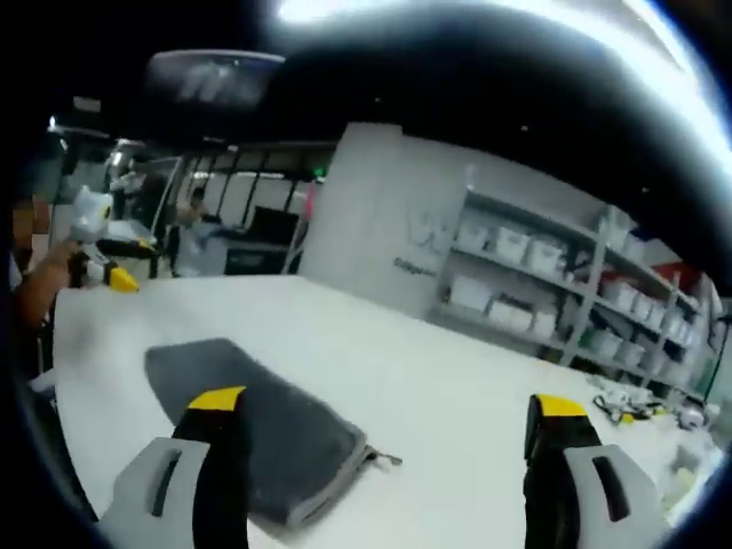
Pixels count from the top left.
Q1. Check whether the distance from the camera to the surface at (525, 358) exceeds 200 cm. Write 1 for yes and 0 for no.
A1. 0

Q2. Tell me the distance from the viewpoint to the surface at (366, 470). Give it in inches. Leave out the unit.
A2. 9.3

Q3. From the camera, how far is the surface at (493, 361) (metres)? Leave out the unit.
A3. 0.785

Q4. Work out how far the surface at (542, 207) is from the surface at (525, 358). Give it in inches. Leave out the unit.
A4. 90.1

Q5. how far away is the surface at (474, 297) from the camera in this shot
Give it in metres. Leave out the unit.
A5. 2.285

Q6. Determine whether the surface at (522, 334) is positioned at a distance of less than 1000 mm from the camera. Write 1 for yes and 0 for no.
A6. 0

